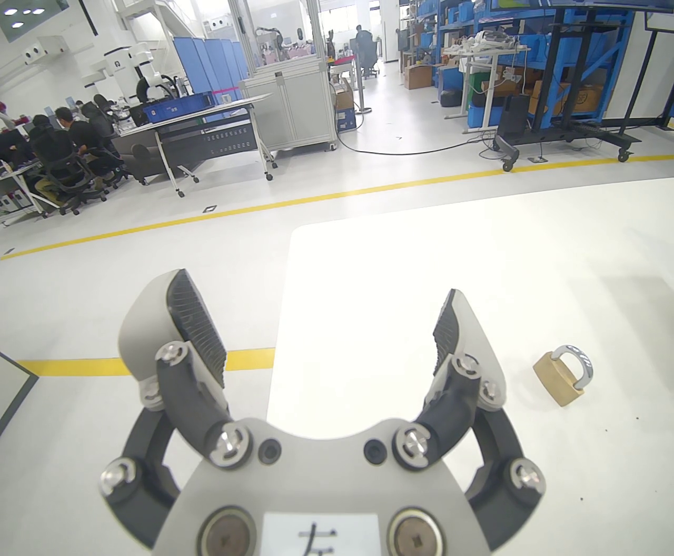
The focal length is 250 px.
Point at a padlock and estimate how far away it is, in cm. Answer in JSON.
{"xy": [551, 369], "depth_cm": 23.5}
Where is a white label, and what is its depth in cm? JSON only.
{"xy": [340, 527], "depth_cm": 4.7}
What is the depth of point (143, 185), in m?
3.525
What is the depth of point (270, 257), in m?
1.708
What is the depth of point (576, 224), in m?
0.397
